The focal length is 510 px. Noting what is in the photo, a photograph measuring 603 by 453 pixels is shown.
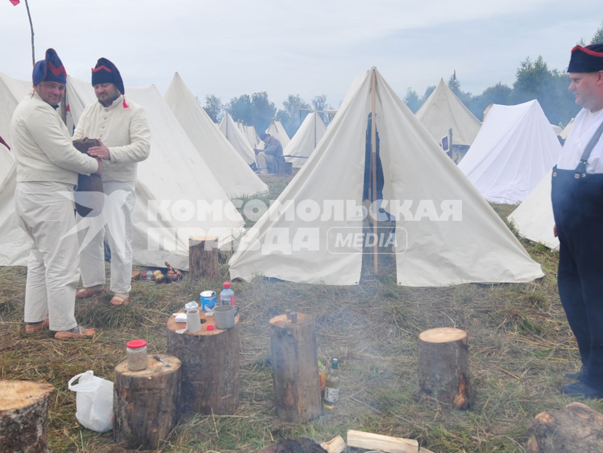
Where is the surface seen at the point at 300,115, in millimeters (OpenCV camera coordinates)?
(-211, -12130, 56036)

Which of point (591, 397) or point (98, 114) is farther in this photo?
point (98, 114)

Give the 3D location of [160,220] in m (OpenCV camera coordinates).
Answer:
(-1.49, -0.06, 5.27)

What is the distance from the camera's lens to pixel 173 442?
2330mm

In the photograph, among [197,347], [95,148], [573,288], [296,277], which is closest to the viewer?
[197,347]

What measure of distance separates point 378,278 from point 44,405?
3488mm

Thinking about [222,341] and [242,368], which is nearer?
[222,341]

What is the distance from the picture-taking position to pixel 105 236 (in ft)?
14.4

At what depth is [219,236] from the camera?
618 cm

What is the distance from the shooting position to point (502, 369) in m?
3.25

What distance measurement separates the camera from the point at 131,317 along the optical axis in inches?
149

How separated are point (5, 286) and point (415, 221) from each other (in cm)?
387

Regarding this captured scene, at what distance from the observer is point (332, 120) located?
4.88m

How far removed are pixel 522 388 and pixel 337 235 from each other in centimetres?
223

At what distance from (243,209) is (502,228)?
4.70 metres

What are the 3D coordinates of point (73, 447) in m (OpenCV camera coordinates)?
(-1.05, 1.02, 2.27)

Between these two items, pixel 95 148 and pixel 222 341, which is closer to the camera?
pixel 222 341

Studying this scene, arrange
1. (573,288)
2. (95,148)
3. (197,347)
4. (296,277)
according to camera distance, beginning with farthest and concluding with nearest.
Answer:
(296,277) > (95,148) > (573,288) > (197,347)

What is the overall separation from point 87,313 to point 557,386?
3194 millimetres

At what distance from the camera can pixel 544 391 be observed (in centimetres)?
297

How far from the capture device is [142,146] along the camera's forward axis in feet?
12.7

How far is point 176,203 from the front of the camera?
6.03 metres

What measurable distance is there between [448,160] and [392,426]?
114 inches
